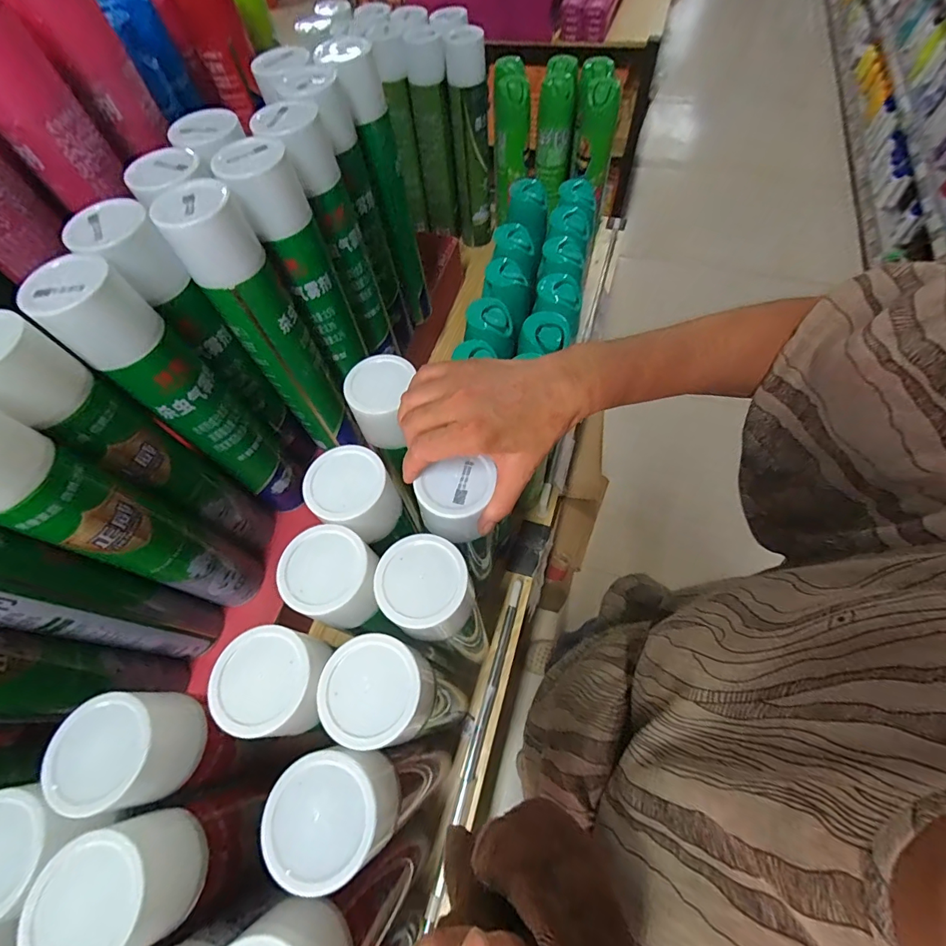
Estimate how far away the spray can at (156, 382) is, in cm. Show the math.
Opposite edges: (29, 275), (301, 489)
Actual span ≈ 35.3 cm
Span in the image = √((301 - 29)² + (489 - 275)²) = 346 px
Focal length ≈ 440 px
Depth = focal length · actual span / span in the image = 440 · 35.3 / 346 = 44.9 cm
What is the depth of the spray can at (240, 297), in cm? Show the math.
Opposite edges: (177, 186), (349, 444)
Actual span ≈ 33.9 cm
Span in the image = √((349 - 177)² + (444 - 186)²) = 310 px
Depth = focal length · actual span / span in the image = 440 · 33.9 / 310 = 48.1 cm
